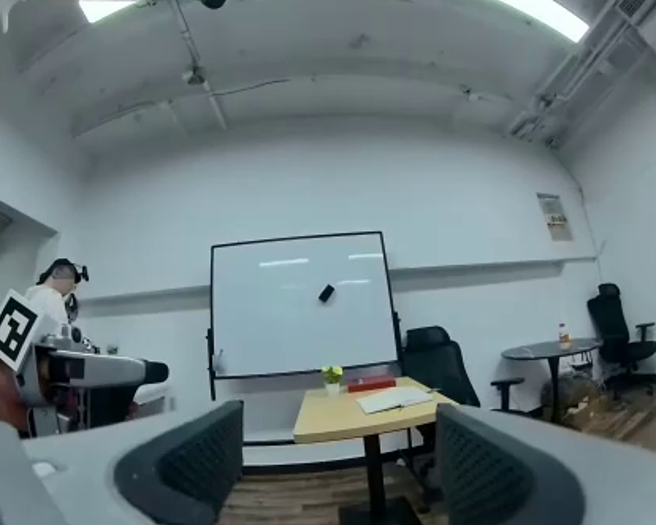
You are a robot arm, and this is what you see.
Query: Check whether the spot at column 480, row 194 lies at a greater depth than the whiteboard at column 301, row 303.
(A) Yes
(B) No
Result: A
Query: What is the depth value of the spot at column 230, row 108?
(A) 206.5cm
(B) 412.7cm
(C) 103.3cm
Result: A
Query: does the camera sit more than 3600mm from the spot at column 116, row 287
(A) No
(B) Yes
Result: A
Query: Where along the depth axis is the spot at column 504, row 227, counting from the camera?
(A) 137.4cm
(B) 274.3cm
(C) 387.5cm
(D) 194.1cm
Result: D
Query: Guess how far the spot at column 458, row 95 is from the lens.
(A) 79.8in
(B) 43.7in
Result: A
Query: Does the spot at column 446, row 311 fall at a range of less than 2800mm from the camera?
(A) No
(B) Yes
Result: B
